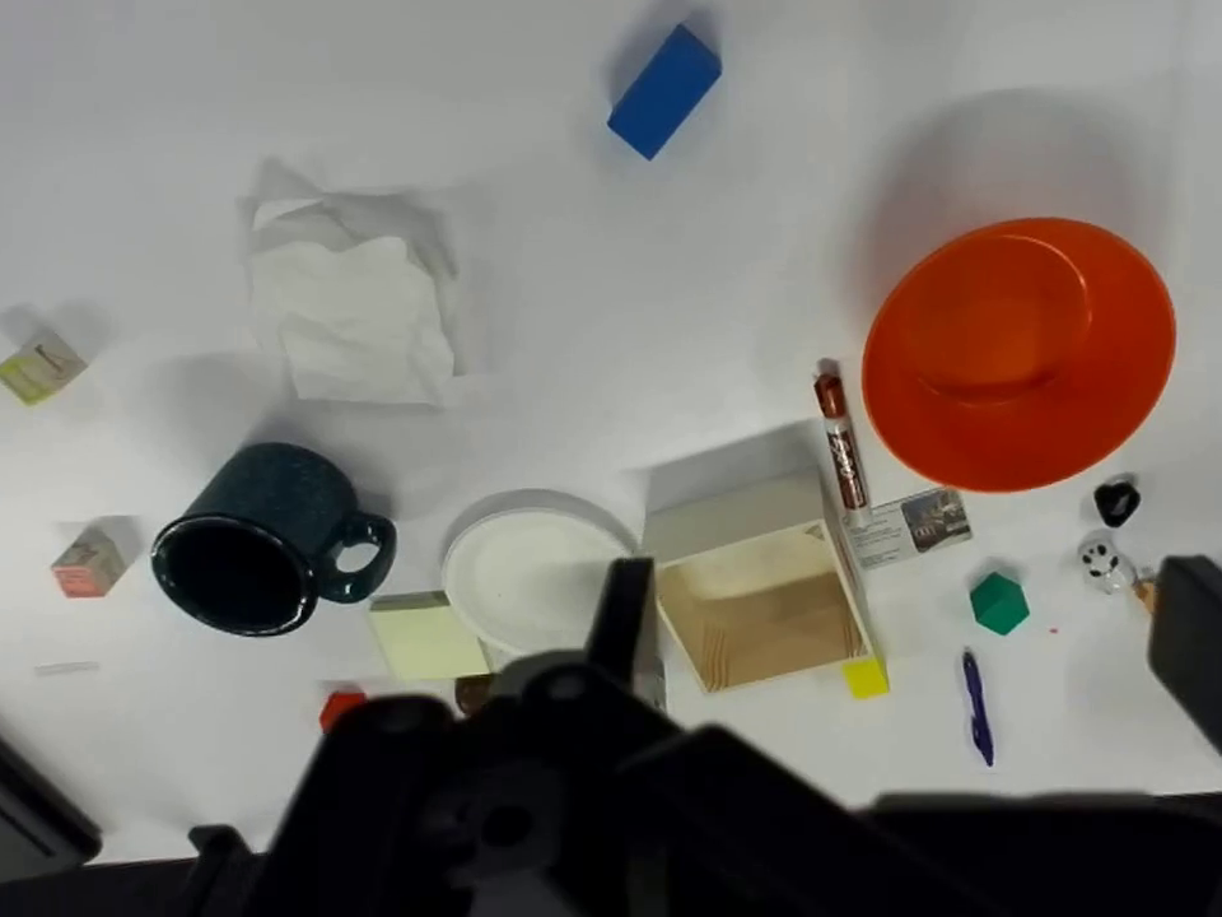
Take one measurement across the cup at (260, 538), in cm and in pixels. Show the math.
True span ~ 10.0 cm
Edge pixels: (207, 485), (318, 597)
Span in pixels = sqrt((318 - 207)**2 + (597 - 485)**2) = 158 px
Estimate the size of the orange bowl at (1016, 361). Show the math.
True span ~ 17.6 cm
Edge pixels: (875, 427), (1163, 282)
Span in pixels = sqrt((1163 - 875)**2 + (427 - 282)**2) = 322 px
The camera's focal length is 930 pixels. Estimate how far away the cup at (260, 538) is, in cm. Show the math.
Depth = focal length * true span / span in pixels = 930 * 10.0 / 158 = 58.9 cm
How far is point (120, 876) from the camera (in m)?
1.029
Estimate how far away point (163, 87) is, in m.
0.511
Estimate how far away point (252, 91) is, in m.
0.512
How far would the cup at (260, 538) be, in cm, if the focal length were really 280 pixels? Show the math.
Depth = focal length * true span / span in pixels = 280 * 10.0 / 158 = 17.7 cm
